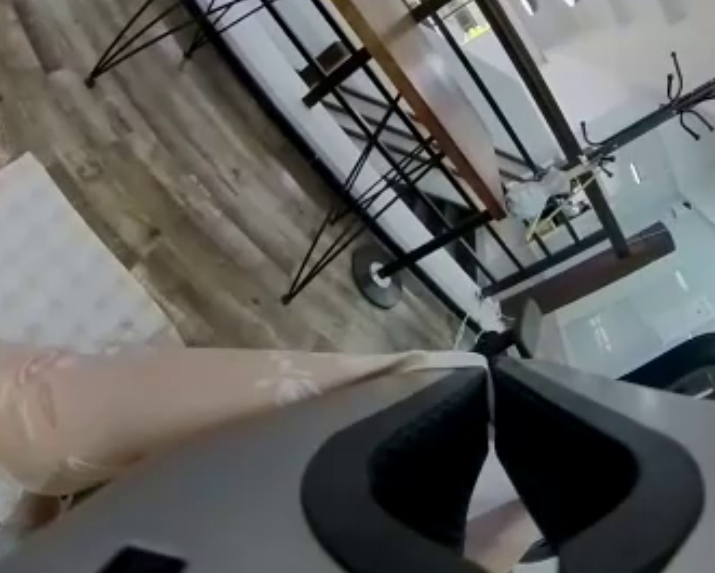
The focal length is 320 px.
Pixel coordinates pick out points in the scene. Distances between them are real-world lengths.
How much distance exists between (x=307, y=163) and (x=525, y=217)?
36.52 inches

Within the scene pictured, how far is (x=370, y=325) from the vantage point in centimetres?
132.2

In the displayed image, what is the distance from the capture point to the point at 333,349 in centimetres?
116.0

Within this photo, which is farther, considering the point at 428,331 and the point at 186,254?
the point at 428,331

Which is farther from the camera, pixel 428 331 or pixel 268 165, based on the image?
pixel 428 331

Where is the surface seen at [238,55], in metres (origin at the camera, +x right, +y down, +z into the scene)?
(-0.535, -0.853, 1.147)

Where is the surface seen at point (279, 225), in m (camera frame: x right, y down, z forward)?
(-0.271, -0.199, 1.176)

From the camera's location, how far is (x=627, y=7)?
2.431 meters

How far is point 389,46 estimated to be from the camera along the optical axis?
471 millimetres

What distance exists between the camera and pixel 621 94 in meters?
2.325

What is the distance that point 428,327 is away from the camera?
1593 millimetres

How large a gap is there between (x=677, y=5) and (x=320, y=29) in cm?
434.6

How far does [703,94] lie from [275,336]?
1554 millimetres

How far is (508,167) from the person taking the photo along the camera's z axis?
252.1 cm

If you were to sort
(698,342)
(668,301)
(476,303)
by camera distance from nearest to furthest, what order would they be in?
1. (698,342)
2. (476,303)
3. (668,301)

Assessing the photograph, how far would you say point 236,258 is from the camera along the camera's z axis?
1.020 metres

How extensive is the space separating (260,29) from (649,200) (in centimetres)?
465.4

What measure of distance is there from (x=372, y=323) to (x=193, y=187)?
777mm

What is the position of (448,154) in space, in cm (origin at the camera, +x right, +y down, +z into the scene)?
(15.0, -23.2, 53.5)

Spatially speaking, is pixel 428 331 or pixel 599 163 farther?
pixel 428 331

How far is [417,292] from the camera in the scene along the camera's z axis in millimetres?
1629

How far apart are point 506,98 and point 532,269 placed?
1535 mm

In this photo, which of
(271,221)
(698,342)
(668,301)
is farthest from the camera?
(668,301)
